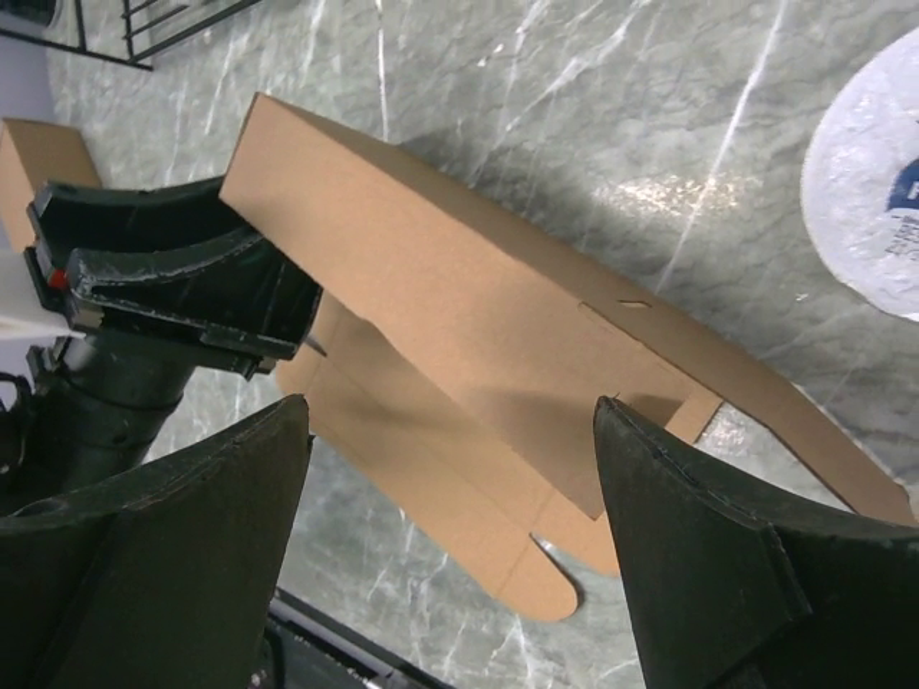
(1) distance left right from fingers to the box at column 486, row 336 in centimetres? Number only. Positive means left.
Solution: -1.0
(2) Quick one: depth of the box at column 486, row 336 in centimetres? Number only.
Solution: 18.4
